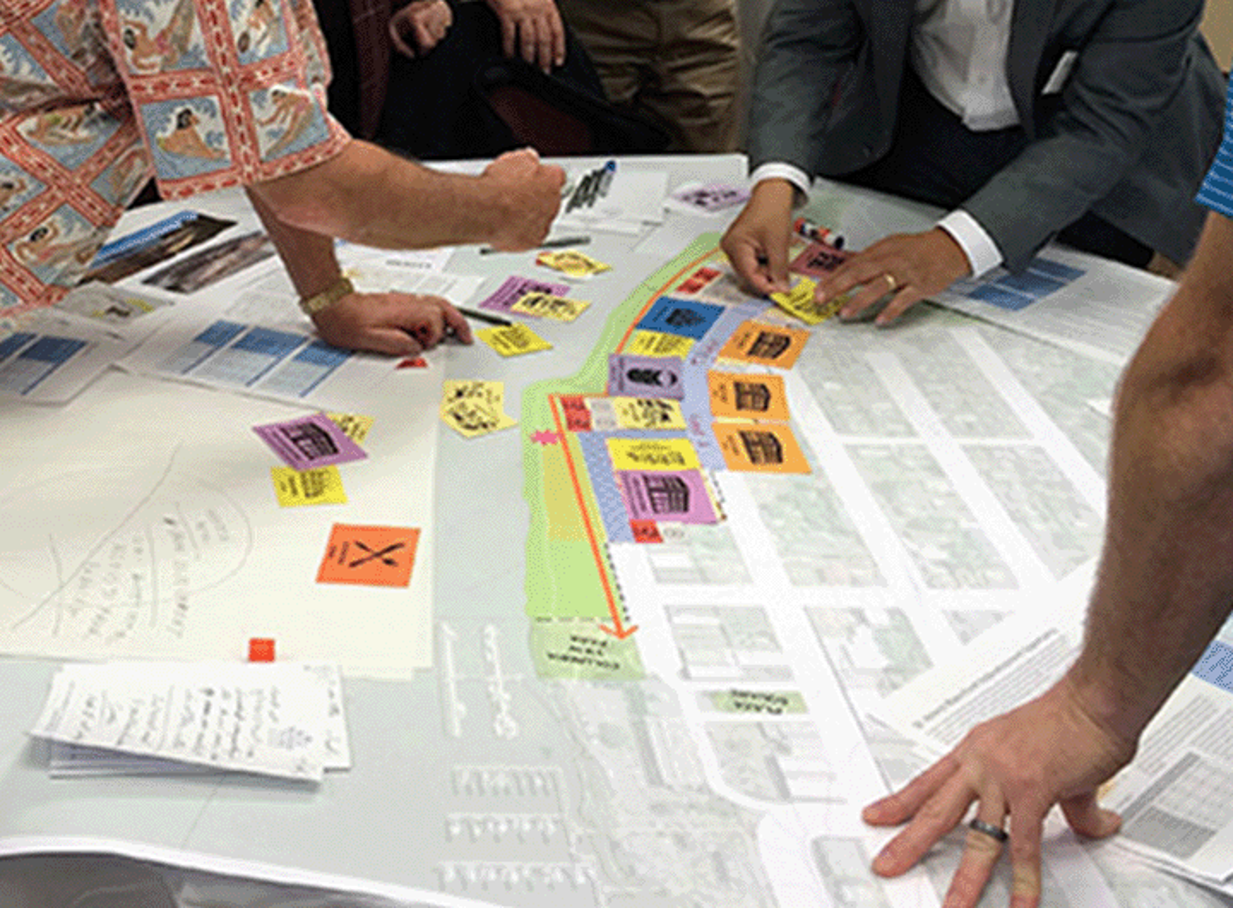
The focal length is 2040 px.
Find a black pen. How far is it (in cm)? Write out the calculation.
Pixel: (547, 244)
Opposite edges: (480, 250), (589, 238)
Size in pixels = sqrt((589 - 480)**2 + (250 - 238)**2) = 110 px
Actual size ~ 11.9 cm
Depth = focal length * actual size / size in pixels = 2040 * 11.9 / 110 = 220.7 cm
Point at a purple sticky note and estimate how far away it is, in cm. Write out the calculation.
Pixel: (310, 442)
Opposite edges: (254, 430), (367, 454)
Size in pixels = sqrt((367 - 254)**2 + (454 - 430)**2) = 116 px
Actual size ~ 10.1 cm
Depth = focal length * actual size / size in pixels = 2040 * 10.1 / 116 = 177.6 cm
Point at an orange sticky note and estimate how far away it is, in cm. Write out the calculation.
Pixel: (369, 555)
Opposite edges: (322, 559), (415, 549)
Size in pixels = sqrt((415 - 322)**2 + (559 - 549)**2) = 94 px
Actual size ~ 7.4 cm
Depth = focal length * actual size / size in pixels = 2040 * 7.4 / 94 = 160.6 cm
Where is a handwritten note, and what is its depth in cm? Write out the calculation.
Pixel: (206, 715)
Opposite edges: (48, 704), (343, 725)
Size in pixels = sqrt((343 - 48)**2 + (725 - 704)**2) = 296 px
Actual size ~ 21.1 cm
Depth = focal length * actual size / size in pixels = 2040 * 21.1 / 296 = 145.4 cm
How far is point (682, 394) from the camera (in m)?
1.884
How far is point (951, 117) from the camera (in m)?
2.296
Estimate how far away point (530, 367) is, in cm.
192.6
